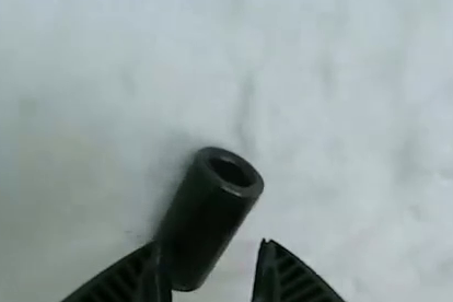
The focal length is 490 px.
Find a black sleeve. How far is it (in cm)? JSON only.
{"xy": [207, 215], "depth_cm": 11.8}
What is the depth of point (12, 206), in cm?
12.3
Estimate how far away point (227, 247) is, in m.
0.135
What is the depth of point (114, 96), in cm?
11.3
